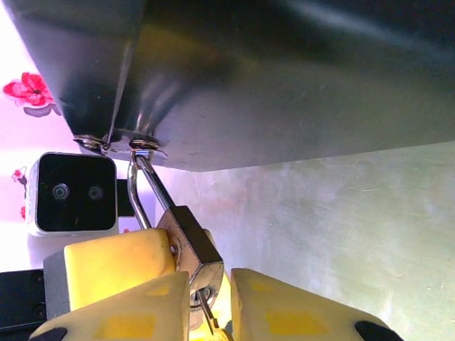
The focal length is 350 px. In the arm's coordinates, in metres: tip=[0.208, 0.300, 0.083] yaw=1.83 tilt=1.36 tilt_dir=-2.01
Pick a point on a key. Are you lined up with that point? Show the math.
Key: at (204, 309)
Spot straight below the gripper: (425, 273)
Gap right in the image ≈ -0.019 m
Gap up in the image ≈ -0.009 m
Image right, in the arm's axes = (cos(yaw), sin(yaw)) = (cos(1.83), sin(1.83)) = (-0.256, 0.967)
Image up, in the arm's axes = (-sin(yaw), cos(yaw)) = (-0.967, -0.256)
Move = gap right × image right + gap up × image up = -0.019 × (-0.256, 0.967) + (-0.009) × (-0.967, -0.256) = (0.014, -0.016) m
Target = tip + move = (0.208, 0.300) + (0.014, -0.016) = (0.222, 0.284) m
Length of the move = √(0.014² + (-0.016)²) = 0.021 m
Lined up (within 0.02 m)? 0.021 ≥ 0.02, so no
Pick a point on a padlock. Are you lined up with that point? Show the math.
Padlock: at (198, 255)
Spot straight below the gripper: (425, 273)
Gap right in the image ≈ -0.002 m
Gap up in the image ≈ 0.008 m
Image right, in the arm's axes = (cos(yaw), sin(yaw)) = (cos(1.83), sin(1.83)) = (-0.256, 0.967)
Image up, in the arm's axes = (-sin(yaw), cos(yaw)) = (-0.967, -0.256)
Move = gap right × image right + gap up × image up = -0.002 × (-0.256, 0.967) + 0.008 × (-0.967, -0.256) = (-0.007, -0.004) m
Target = tip + move = (0.208, 0.300) + (-0.007, -0.004) = (0.201, 0.296) m
Length of the move = √((-0.007)² + (-0.004)²) = 0.008 m
Lined up (within 0.02 m)? 0.008 < 0.02, so yes
